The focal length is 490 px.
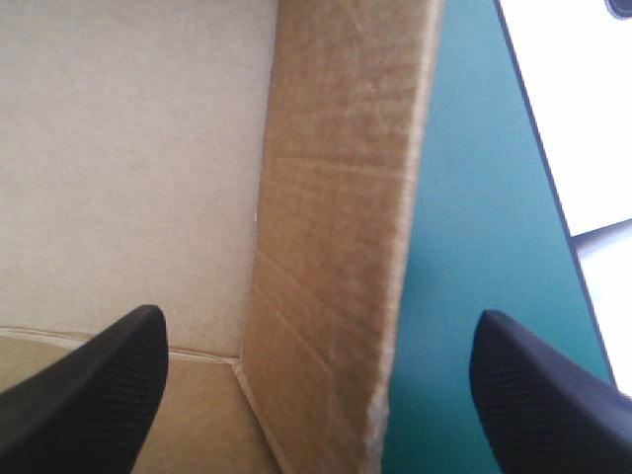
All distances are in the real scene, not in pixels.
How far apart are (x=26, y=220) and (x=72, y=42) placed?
7.5 cm

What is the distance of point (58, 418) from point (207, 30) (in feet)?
0.517

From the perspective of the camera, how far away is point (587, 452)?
0.075 m

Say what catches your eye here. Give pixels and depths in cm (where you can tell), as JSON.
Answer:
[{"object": "upright wall", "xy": [336, 197]}, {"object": "tray floor", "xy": [128, 149], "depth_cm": 19.9}]

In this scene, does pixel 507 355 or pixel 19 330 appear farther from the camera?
pixel 19 330

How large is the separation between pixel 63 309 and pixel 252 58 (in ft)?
0.431

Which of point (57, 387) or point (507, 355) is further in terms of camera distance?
point (507, 355)

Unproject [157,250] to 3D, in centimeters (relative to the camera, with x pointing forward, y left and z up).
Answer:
(20.4, 6.5, -1.5)

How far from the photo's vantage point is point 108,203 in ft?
0.663

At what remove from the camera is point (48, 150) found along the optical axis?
20.1cm

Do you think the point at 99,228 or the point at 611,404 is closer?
the point at 611,404

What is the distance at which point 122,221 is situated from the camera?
0.203m

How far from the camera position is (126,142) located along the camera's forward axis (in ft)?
0.653

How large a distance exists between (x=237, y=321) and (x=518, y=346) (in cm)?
13.0

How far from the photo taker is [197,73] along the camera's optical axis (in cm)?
19.7

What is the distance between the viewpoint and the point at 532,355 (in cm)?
9.5

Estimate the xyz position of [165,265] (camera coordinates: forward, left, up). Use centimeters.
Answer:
(20.4, 6.2, -2.1)

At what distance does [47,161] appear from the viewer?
0.201m
